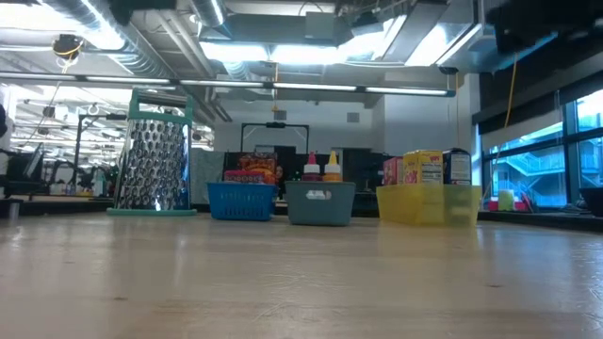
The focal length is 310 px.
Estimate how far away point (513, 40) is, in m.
0.40
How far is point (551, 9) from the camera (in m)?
0.29
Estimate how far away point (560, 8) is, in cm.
29.4
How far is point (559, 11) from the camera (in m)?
0.29
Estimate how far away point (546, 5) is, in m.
0.29
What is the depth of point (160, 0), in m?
0.43
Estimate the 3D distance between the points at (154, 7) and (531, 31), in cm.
47.7
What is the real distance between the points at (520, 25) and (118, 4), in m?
0.55
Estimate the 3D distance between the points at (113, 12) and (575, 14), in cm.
57.8
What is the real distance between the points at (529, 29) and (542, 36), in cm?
2.1
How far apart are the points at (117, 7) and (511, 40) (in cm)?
57.1
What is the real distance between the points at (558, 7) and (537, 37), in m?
0.04
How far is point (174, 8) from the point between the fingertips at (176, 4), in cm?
0.6
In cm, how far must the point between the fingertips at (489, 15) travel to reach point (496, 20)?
0.9
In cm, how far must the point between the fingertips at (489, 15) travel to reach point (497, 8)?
0.9
